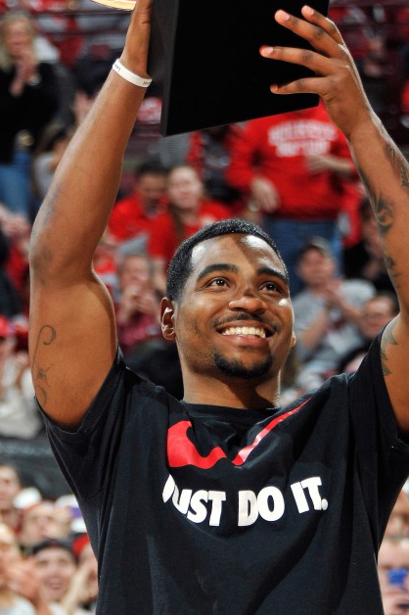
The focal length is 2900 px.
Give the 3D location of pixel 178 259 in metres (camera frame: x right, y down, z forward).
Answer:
(-0.05, -0.09, 5.47)

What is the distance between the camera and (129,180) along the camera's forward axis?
18721 millimetres

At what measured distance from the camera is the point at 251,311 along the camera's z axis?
16.6 ft

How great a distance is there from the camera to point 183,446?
4.84 m

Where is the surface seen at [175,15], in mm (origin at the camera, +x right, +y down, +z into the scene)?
(-46, -464, 4608)

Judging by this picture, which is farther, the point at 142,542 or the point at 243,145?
the point at 243,145

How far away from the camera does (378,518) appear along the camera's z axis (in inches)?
192

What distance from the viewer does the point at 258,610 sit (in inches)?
178

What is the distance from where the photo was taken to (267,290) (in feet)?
17.0

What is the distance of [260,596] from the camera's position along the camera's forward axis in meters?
4.54

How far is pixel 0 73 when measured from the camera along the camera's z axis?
1772 cm

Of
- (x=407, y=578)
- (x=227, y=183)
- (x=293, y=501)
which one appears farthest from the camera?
(x=227, y=183)

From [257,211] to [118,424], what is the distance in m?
11.6

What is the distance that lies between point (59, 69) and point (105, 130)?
13.5m

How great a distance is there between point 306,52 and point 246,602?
901 mm

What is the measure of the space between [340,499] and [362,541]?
0.08 m

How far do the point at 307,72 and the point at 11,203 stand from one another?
475 inches

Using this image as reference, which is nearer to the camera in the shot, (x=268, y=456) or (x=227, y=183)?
(x=268, y=456)

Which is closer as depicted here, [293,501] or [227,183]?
[293,501]

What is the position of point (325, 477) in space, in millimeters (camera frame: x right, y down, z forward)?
(199, 280, 4789)

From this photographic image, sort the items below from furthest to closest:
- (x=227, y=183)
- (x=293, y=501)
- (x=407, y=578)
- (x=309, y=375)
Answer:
1. (x=227, y=183)
2. (x=309, y=375)
3. (x=407, y=578)
4. (x=293, y=501)

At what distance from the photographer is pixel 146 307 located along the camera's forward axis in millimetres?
14956

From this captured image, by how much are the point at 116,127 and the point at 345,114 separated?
1.24 ft
